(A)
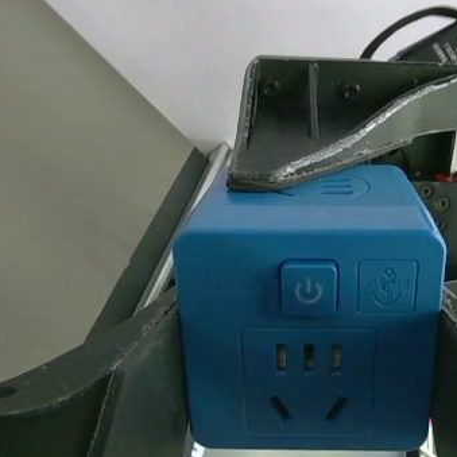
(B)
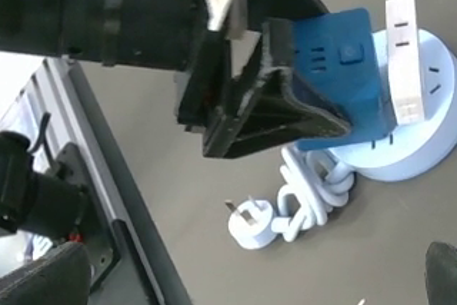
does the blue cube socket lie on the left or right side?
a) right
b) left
a
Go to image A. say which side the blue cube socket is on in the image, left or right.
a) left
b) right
b
